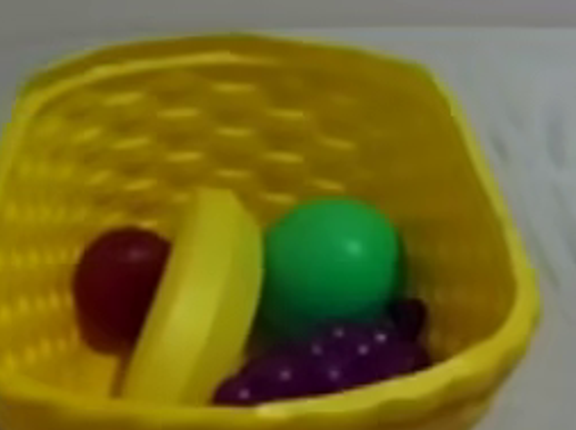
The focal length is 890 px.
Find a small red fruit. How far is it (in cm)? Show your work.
Location: (117, 280)
Edge pixels: (89, 345), (136, 229)
Apparent span = sqrt((136 - 89)^2 + (345 - 229)^2) = 125 px
Physical span ≈ 5.4 cm
Distance from the camera = focal length * physical span / apparent span = 890 * 5.4 / 125 = 38.4 cm
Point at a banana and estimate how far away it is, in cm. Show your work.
Location: (196, 301)
Edge pixels: (157, 288), (249, 322)
Apparent span = sqrt((249 - 157)^2 + (322 - 288)^2) = 98 px
Physical span ≈ 3.6 cm
Distance from the camera = focal length * physical span / apparent span = 890 * 3.6 / 98 = 32.7 cm
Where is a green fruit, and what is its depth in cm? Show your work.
Location: (328, 265)
Edge pixels: (265, 267), (401, 267)
Apparent span = 401 - 265 = 136 px
Physical span ≈ 5.6 cm
Distance from the camera = focal length * physical span / apparent span = 890 * 5.6 / 136 = 36.6 cm
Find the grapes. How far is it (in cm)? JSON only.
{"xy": [322, 362], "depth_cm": 29.7}
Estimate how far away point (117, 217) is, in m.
0.419
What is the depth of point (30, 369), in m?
0.337
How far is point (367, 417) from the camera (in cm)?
22.3
